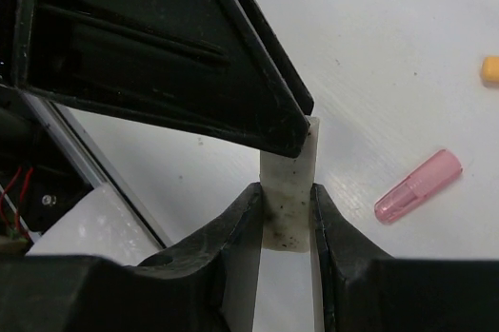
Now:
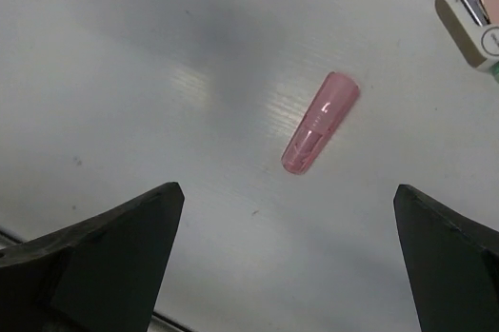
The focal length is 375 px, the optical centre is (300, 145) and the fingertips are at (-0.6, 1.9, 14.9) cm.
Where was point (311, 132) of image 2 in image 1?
[409, 191]
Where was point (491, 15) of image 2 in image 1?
out of view
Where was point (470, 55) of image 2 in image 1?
out of view
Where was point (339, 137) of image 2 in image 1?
[431, 206]
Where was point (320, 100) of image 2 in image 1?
[426, 168]
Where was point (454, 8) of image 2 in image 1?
out of view
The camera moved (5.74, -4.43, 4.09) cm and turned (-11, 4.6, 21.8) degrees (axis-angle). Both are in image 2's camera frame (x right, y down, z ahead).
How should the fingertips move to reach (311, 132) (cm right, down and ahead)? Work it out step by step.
Match in image 1: (409, 191)
Lens distortion: small
Corrected for the turn = (409, 191) rotated by (11, -4.6, -21.8) degrees = (374, 83)
Shift in x = 374 - 311 = 63 px
Pixels from centre = 374 - 300 = 74 px
Depth = (focal length * move right - pixels from centre * move ahead) / shift = (375 * 5.74 - 74 * 4.09) / 63 = (2152.5 - 302.66) / 63 = 1849.84 / 63 = 29.4 cm
Right of the camera = (x - centre x) * depth / focal length = (311 - 300) * 29.4 / 375 = 0.9 cm
Down from the camera = (y - centre y) * depth / focal length = (132 - 145) * 29.4 / 375 = -1.0 cm
Offset = (right, down, depth) - fingertips = (0.9, -1.0, 29.4) - (-0.6, 1.9, 14.9) = (1.5, -2.9, 14.5) cm
Between the fingers? no
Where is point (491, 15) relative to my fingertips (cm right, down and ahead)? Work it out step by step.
Match in image 1: out of view, so can't triangulate
Depth by eye ~ 26.0 cm
Right of the camera ~ 13.4 cm
Down from the camera ~ -9.1 cm
Offset = (right, down, depth) - fingertips = (13.4, -9.1, 26.0) - (-0.6, 1.9, 14.9) = (14.0, -11.0, 11.1) cm
Between the fingers? no
